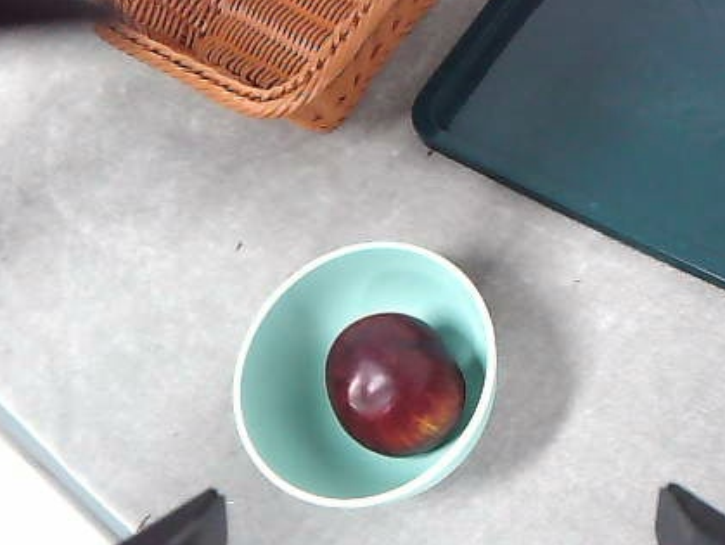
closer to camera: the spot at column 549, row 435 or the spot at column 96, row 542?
spot at column 549, row 435
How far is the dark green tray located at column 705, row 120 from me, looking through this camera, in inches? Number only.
15.0
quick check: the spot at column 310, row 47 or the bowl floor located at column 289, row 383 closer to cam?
bowl floor located at column 289, row 383
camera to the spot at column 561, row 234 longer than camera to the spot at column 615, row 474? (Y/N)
Y
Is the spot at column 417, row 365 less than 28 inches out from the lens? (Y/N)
Y
